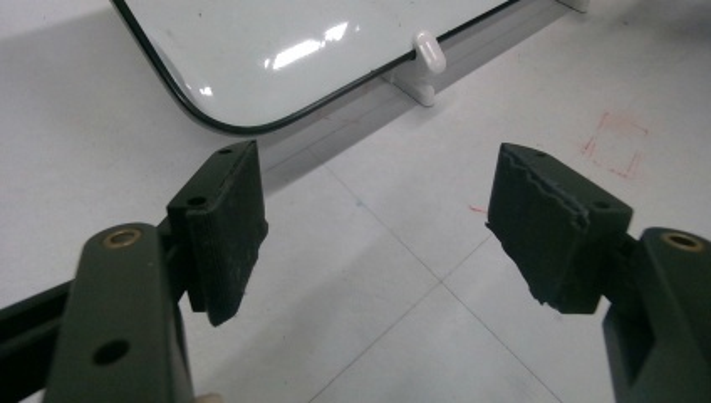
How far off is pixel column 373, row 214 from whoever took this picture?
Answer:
0.168 m.
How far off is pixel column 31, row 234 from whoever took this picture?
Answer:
0.154 m.
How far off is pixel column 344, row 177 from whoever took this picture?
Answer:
0.179 m.
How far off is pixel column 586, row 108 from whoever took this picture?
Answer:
0.216 m.
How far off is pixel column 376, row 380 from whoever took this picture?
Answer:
0.129 m.
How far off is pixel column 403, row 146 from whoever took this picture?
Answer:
0.191 m.
